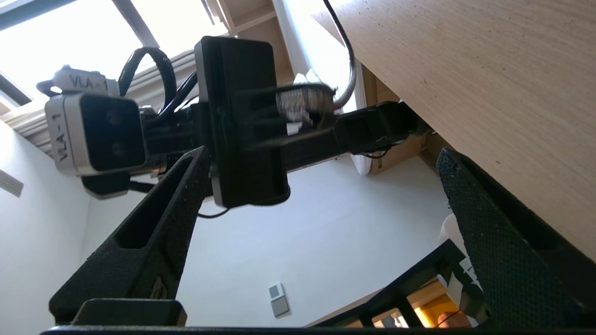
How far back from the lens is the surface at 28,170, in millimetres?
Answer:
Roughly 2098 millimetres
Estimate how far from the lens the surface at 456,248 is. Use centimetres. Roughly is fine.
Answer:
Roughly 31 centimetres
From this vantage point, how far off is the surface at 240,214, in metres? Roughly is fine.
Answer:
Roughly 2.01 metres
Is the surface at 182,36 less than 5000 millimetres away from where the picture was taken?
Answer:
Yes
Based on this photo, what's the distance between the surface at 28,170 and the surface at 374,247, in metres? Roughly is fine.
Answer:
Roughly 2.39 metres
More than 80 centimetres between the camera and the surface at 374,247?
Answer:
Yes
